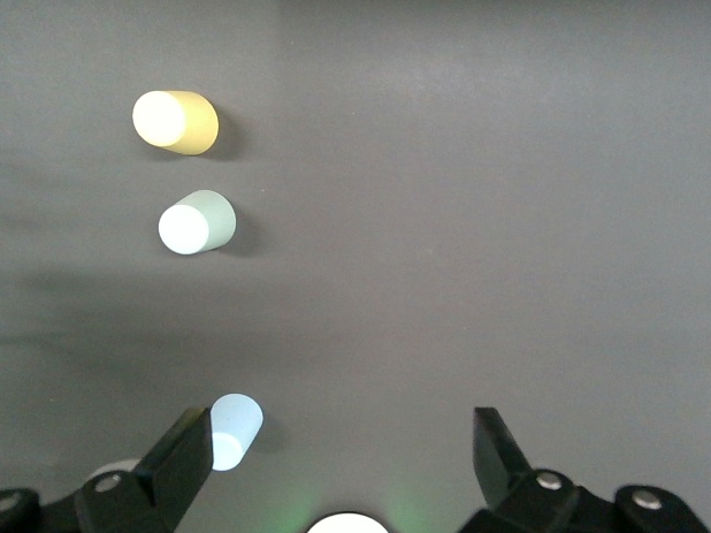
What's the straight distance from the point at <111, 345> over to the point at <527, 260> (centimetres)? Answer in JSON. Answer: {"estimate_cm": 59.2}
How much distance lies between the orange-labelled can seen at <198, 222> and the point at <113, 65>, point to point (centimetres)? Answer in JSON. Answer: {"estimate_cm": null}
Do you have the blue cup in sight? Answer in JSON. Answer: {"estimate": true}
